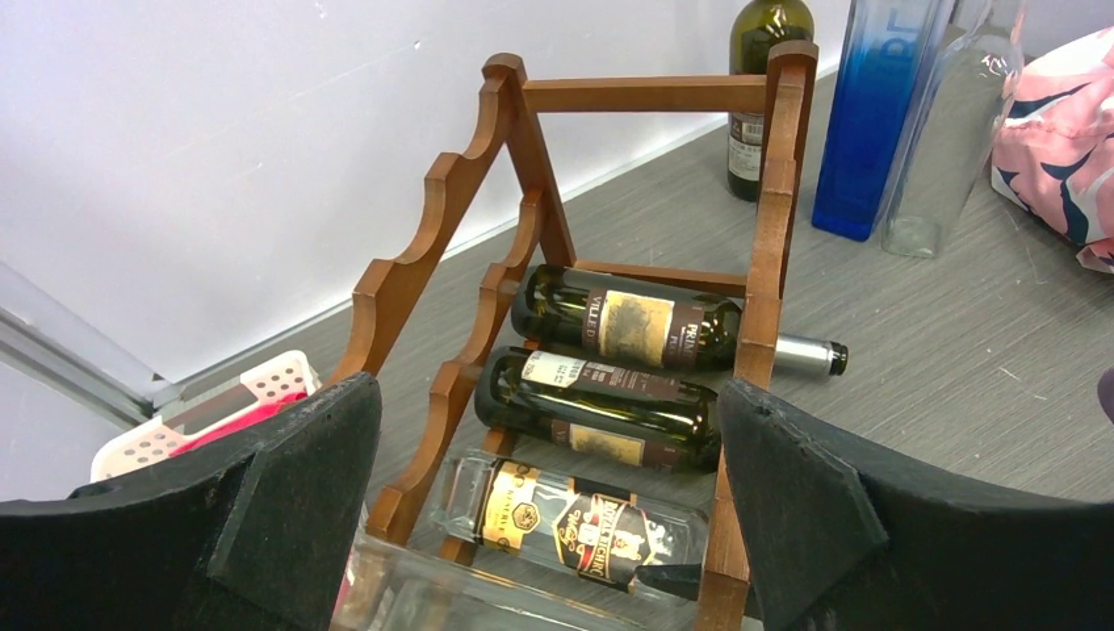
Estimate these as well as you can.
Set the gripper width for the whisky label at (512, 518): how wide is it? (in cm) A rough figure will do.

4 cm.

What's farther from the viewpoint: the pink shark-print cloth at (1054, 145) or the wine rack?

The pink shark-print cloth.

